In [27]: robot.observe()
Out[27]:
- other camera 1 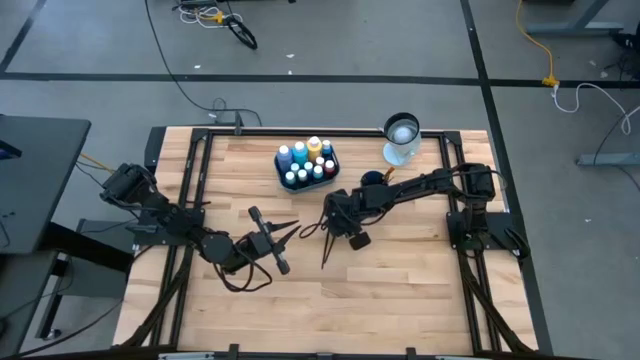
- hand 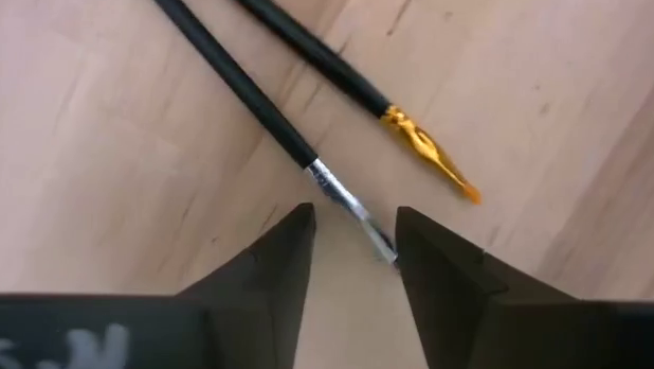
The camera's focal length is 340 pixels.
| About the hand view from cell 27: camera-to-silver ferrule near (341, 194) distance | 10.9 centimeters. |
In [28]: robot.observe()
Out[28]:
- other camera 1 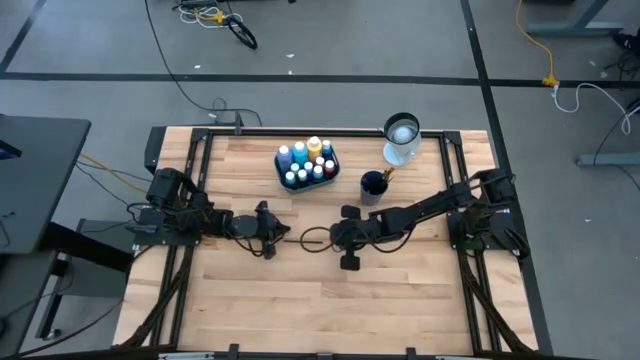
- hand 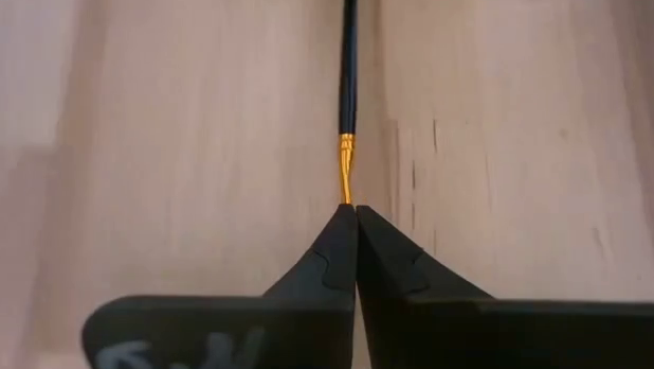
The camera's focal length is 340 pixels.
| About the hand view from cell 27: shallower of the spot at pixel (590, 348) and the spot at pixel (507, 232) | The spot at pixel (590, 348). |
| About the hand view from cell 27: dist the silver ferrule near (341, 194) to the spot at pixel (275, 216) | 2.2 centimeters. |
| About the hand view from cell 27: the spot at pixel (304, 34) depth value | 9.8 centimeters. |
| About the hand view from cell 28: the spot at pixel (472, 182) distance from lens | 14.7 centimeters. |
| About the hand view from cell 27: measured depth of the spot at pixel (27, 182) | 9.5 centimeters. |
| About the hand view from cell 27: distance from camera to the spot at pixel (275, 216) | 10.7 centimeters. |
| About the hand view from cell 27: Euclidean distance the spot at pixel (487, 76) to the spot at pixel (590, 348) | 9.3 centimeters. |
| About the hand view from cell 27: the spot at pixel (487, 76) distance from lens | 11.1 centimeters. |
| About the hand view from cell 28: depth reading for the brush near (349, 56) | 15.8 centimeters. |
